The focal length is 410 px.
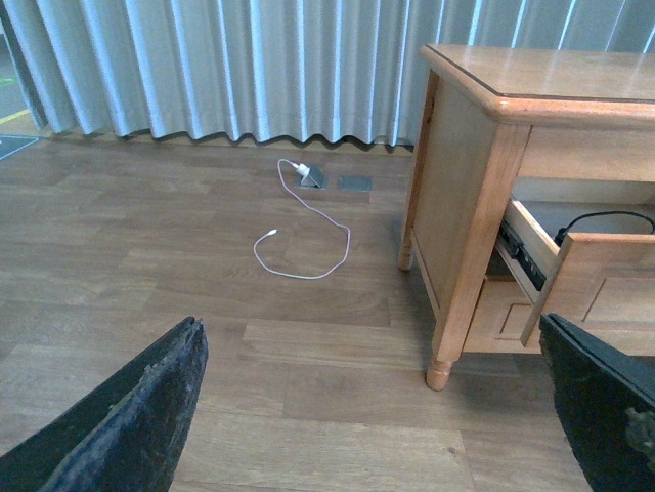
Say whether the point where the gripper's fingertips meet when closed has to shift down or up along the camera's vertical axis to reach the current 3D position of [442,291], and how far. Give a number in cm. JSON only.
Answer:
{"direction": "down", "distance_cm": 4.3}

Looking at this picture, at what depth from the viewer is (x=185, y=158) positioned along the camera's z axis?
5.405 ft

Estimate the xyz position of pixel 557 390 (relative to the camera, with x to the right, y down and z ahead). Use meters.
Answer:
(0.052, 0.031, 0.091)

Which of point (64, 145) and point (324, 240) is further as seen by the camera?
point (64, 145)

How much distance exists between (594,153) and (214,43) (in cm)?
145.7

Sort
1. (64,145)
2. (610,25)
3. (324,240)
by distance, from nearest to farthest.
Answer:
(324,240) → (610,25) → (64,145)

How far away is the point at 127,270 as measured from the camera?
1012 millimetres

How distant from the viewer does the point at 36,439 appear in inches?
2.51

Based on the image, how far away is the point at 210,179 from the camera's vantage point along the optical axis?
1468 millimetres

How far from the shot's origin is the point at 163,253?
1074mm

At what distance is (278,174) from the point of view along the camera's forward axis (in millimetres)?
1523

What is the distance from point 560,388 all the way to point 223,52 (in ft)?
5.559

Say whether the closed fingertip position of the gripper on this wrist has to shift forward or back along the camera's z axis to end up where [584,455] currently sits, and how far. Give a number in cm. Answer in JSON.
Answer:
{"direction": "back", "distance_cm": 1.9}

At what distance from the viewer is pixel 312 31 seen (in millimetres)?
1515

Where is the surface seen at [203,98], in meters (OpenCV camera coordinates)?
(-0.508, -0.625, 1.664)

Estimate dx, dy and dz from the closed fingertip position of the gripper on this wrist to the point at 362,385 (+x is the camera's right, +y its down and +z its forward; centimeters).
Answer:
(5.5, 21.9, 63.2)

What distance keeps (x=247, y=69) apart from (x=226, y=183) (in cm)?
49.3

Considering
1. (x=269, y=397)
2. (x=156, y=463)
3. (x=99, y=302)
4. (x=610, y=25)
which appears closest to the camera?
(x=156, y=463)

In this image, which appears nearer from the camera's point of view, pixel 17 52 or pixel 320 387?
pixel 320 387

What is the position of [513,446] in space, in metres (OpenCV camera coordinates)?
(0.292, 0.305, 0.635)

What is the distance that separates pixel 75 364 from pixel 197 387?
81.8 centimetres

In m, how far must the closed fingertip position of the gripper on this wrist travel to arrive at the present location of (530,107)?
0.413

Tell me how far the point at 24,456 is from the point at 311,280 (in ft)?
3.049

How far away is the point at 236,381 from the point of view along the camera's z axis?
737 millimetres

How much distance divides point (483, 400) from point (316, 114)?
134.1 centimetres

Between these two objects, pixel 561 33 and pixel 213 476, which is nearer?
pixel 213 476

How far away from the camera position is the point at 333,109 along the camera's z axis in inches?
65.52
